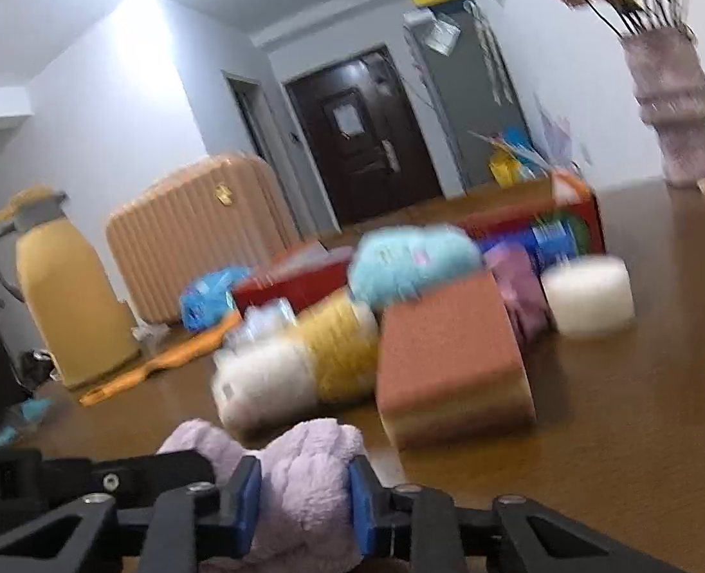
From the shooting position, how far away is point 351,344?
0.278 metres

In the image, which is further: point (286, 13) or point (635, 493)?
point (286, 13)

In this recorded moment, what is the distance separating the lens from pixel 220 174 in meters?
0.723

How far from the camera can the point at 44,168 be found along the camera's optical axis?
3.109m

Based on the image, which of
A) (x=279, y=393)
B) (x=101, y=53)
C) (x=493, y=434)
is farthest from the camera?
(x=101, y=53)

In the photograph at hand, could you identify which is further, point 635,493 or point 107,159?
point 107,159

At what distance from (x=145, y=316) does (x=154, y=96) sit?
261.2 cm

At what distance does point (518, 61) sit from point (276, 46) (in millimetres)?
3021

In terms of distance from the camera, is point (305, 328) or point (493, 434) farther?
point (305, 328)

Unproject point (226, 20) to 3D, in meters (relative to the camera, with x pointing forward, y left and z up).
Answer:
(3.787, 1.059, 2.471)

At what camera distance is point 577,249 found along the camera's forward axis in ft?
1.063

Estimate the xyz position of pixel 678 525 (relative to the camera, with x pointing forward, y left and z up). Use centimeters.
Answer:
(11.6, -11.1, -7.2)

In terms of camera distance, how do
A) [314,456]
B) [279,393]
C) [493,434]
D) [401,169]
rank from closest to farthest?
[314,456] → [493,434] → [279,393] → [401,169]

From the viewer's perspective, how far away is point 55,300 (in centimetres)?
61.0

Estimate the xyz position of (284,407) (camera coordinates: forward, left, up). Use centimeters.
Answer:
(28.2, 4.1, -7.3)

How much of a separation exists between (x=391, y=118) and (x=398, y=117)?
0.241 ft

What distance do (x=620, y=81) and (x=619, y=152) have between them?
299 mm

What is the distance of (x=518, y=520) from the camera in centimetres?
7.8

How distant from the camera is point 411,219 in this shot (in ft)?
1.950

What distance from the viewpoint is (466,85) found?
2.934 m

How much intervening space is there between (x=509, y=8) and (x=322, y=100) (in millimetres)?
2947

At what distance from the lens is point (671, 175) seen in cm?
61.0

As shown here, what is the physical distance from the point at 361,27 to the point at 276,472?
5119mm
